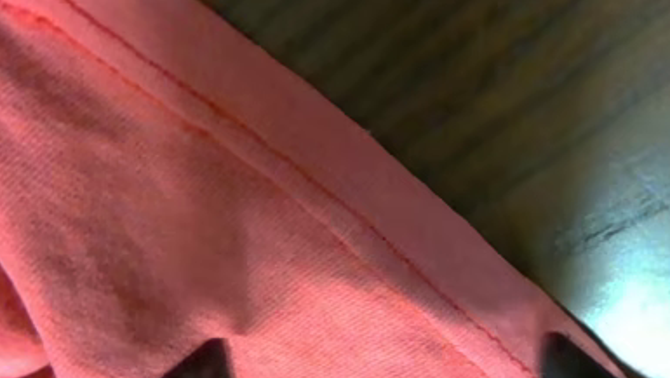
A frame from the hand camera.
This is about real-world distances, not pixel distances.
straight-line distance the point at [129, 202] to the point at [616, 173]: 8.1 centimeters
the point at [615, 65] depth estimate: 7.8 centimeters
point-to-point distance the point at [326, 354]–the point at [507, 138]: 5.1 centimeters
line length the point at [202, 61] to the point at [615, 65]: 6.2 centimeters
greater camera distance (the point at [616, 173], the point at [326, 354]): The point at [326, 354]
estimated depth of the point at [129, 202]: 10.1 centimeters
depth at the point at [202, 61]: 9.0 centimeters
the point at [507, 138] distance from viewpoint: 8.6 centimeters
